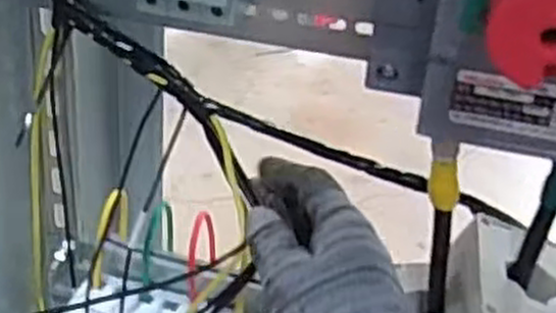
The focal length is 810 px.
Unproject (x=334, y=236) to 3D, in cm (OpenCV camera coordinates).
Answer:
(2.6, 3.8, 39.7)

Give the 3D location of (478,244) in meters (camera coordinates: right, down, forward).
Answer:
(0.103, 0.045, 0.441)

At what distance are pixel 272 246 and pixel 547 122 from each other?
135 mm

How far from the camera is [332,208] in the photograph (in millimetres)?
408

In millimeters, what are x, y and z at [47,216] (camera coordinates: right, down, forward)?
(-161, 42, 553)

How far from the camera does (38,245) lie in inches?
22.00

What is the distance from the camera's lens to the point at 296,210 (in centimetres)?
40.5

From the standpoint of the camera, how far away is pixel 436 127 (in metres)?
0.36

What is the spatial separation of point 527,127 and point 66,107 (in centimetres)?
28.5

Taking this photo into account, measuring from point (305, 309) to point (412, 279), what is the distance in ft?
0.44

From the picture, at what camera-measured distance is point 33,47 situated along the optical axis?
1.601 feet

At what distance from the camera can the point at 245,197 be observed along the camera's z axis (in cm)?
44.6

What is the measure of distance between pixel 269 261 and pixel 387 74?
0.10 metres

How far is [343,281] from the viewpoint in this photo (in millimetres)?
373

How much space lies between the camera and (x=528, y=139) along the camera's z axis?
35.1 cm

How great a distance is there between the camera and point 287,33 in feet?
1.44
